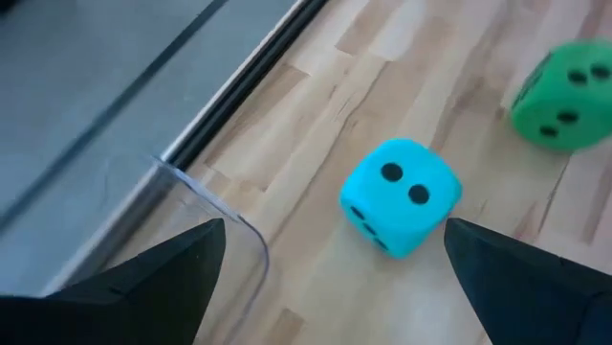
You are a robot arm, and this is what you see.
Input: Compute the depth of the point at column 129, row 102 in camera coordinates. No need to be exact.
Output: around 150 cm
Input: Compute the depth of the point at column 430, row 247 in camera coordinates. No need to be exact.
Output: around 31 cm
Input: Compute the depth of the point at column 220, row 163 in camera coordinates. No need to be exact.
Output: around 37 cm
Input: Compute the depth of the point at column 443, row 96 in camera coordinates. No need to be exact.
Output: around 38 cm
Input: Compute the depth of the point at column 506, row 264 in camera coordinates. No need to be exact.
Output: around 8 cm
